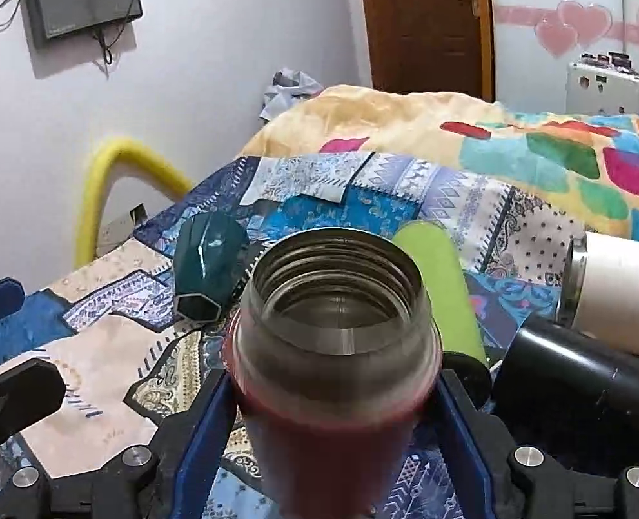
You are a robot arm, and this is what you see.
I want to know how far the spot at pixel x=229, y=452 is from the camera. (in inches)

8.8 inches

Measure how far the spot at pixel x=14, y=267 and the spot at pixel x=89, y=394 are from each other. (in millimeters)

1031 millimeters

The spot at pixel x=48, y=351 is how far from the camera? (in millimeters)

313 millimeters

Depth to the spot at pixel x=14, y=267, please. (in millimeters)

975 millimeters

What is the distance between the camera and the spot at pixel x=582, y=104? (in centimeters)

131.1 centimeters

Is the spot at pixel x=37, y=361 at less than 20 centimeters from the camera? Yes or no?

yes

